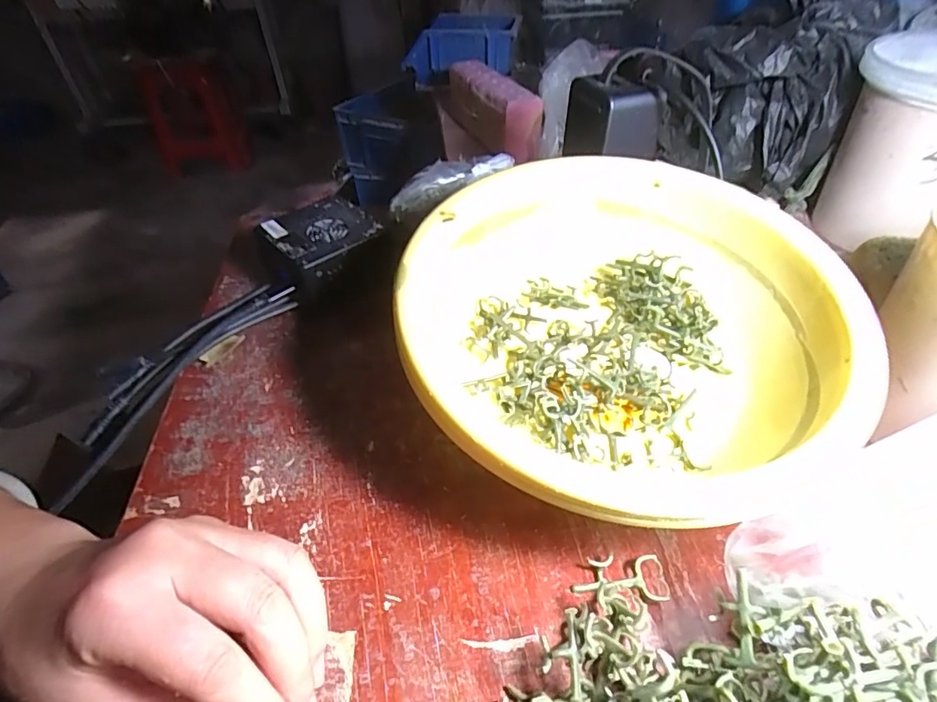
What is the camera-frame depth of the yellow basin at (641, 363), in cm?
28.8
